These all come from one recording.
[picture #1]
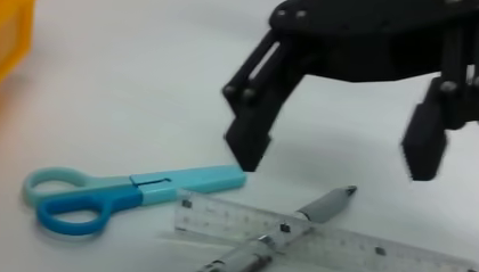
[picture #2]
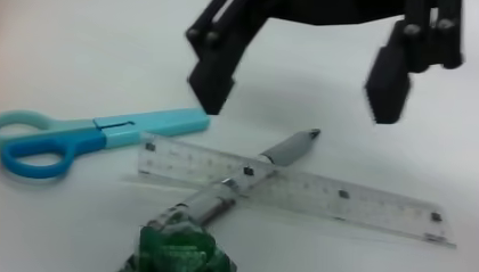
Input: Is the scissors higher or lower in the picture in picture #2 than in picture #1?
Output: Higher
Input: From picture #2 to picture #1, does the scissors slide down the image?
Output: Yes
